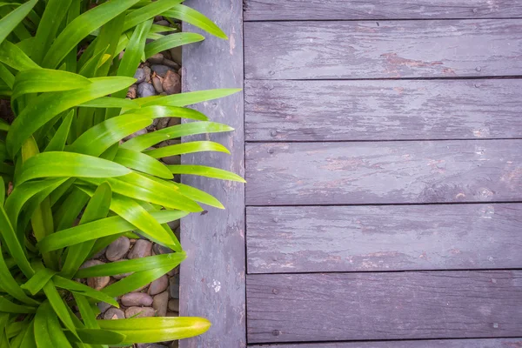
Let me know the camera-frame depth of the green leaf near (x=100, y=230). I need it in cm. That's 91.9 centimetres.
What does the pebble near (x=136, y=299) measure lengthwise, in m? Around 0.055 metres, longest side.
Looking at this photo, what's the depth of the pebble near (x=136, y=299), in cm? Looks like 109.6 centimetres.
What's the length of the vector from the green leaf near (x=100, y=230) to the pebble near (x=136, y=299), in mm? Straight line: 224 millimetres.
